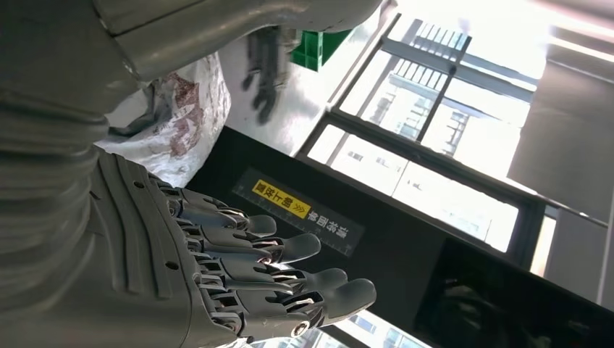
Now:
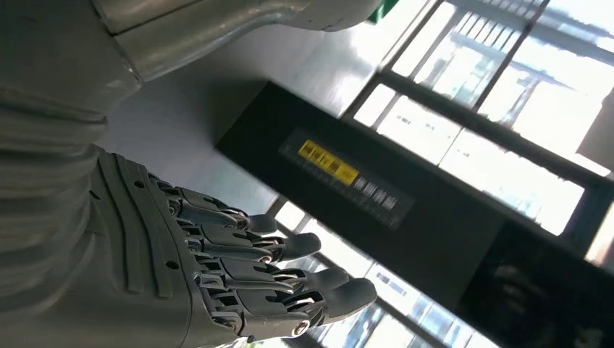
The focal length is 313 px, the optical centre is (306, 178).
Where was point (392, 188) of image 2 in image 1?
[344, 218]
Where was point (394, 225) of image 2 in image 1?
[348, 253]
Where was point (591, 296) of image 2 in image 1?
[532, 304]
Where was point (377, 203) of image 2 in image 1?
[330, 234]
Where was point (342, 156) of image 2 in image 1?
[295, 192]
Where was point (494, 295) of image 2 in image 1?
[450, 314]
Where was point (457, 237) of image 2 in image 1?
[411, 261]
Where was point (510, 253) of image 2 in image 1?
[460, 271]
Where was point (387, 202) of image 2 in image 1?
[339, 233]
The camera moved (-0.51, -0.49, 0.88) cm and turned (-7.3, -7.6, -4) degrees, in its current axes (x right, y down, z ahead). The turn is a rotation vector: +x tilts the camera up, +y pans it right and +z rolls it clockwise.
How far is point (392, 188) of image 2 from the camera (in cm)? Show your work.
Match in image 1: (344, 218)
Lens distortion: small
With the camera's turn undone = (344, 218) rotated by (7.3, 7.6, 4) degrees = (385, 182)
Disparity in x = 385 - 392 = -7 px, too small to triangulate
Estimated depth ≈ 42.7 cm
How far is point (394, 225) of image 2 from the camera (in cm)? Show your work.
Match in image 1: (348, 253)
Lens distortion: small
With the camera's turn undone = (348, 253) rotated by (7.3, 7.6, 4) degrees = (386, 217)
Disparity in x = 386 - 394 = -8 px, too small to triangulate
Estimated depth ≈ 41.1 cm
